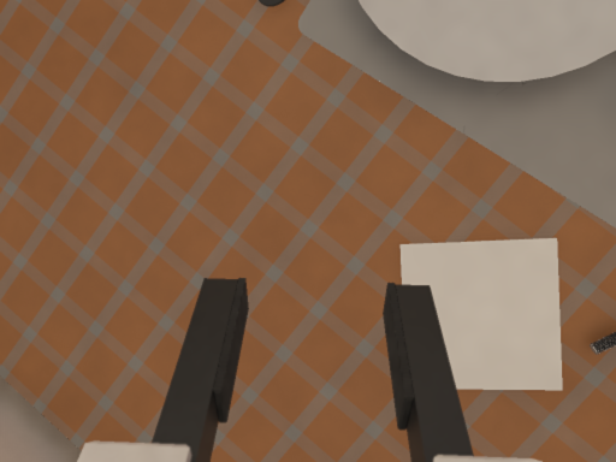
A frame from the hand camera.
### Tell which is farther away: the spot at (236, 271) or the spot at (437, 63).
the spot at (236, 271)

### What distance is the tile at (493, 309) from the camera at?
0.306 m

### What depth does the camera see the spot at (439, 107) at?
0.309 m

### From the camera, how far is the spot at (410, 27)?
0.295 m

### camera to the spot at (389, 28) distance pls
0.294 m

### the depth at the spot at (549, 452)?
0.307 m

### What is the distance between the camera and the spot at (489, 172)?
0.306 m

